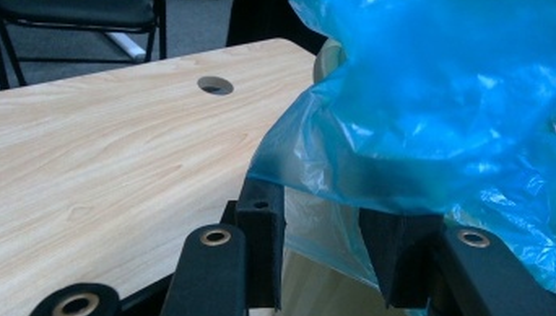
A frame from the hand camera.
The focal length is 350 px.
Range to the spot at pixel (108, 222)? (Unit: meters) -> 0.294 meters
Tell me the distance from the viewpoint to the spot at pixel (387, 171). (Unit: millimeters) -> 75 millimeters
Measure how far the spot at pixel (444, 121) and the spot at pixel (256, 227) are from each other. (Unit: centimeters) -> 4.6 centimeters
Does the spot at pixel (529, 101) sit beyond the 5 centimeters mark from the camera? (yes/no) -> yes
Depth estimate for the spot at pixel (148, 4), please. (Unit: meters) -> 1.082 meters
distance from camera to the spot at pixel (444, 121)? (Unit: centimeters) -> 7.4 centimeters
